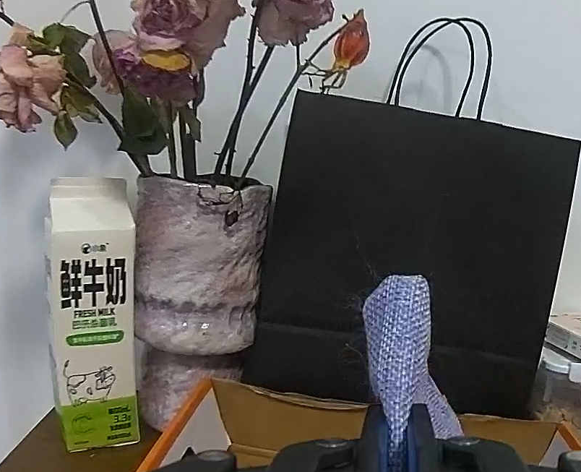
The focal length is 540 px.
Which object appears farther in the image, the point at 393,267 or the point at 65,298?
the point at 393,267

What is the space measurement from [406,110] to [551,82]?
0.669 feet

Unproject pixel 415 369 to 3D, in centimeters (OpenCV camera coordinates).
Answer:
(3.4, 3.7, 14.3)

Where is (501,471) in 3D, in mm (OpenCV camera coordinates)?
(36, 41, 83)

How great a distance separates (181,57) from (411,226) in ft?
0.75

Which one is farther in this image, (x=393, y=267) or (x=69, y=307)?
(x=393, y=267)

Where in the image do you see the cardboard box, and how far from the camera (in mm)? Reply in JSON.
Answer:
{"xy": [285, 413], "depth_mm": 458}

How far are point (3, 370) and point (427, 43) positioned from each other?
63.7 centimetres

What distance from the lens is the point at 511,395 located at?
0.44 meters

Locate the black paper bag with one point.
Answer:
[415, 264]

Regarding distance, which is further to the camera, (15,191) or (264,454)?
(15,191)

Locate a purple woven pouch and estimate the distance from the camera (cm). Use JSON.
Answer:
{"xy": [398, 352], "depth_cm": 14.7}

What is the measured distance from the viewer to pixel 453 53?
0.52m

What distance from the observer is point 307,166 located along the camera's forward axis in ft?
1.47

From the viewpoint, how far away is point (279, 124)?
0.54 meters

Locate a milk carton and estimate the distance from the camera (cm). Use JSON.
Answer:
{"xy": [91, 316], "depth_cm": 42.4}

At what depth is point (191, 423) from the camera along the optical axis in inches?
15.64

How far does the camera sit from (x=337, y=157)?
44.5 centimetres

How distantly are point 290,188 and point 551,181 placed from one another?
21.9 centimetres

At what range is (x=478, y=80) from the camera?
52.4cm

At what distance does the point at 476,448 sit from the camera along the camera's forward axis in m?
0.10
